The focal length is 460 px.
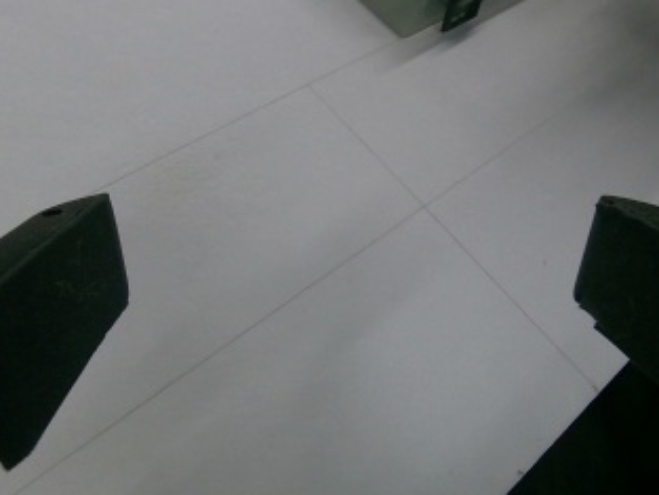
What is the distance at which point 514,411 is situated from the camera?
182 millimetres

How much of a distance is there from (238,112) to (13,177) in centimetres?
10.7

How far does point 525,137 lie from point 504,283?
0.089 metres

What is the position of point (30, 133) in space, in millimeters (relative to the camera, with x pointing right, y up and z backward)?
(-141, 54, -212)

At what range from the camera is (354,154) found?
228 millimetres

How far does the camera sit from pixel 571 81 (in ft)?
0.888

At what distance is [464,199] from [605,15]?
0.619ft

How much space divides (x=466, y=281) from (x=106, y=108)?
0.630ft

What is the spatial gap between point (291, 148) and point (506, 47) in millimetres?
153

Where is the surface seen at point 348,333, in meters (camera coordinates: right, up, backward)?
(0.008, -0.035, -0.188)

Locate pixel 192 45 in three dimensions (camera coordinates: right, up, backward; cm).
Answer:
(-7.5, 11.1, -24.9)

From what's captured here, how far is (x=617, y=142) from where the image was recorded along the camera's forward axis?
9.99 inches

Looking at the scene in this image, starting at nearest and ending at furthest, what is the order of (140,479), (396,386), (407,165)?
(140,479) → (396,386) → (407,165)

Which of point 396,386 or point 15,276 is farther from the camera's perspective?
point 396,386

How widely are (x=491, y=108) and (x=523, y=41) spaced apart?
6.4 centimetres

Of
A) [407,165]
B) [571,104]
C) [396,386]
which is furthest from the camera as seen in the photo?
[571,104]

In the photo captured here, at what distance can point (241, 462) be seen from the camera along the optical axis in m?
0.162

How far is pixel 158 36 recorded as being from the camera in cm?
24.9

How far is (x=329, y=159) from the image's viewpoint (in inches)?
8.89

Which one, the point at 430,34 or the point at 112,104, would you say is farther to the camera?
the point at 430,34

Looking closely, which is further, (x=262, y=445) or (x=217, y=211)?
(x=217, y=211)

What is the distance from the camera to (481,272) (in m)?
0.208

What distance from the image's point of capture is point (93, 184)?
0.204m
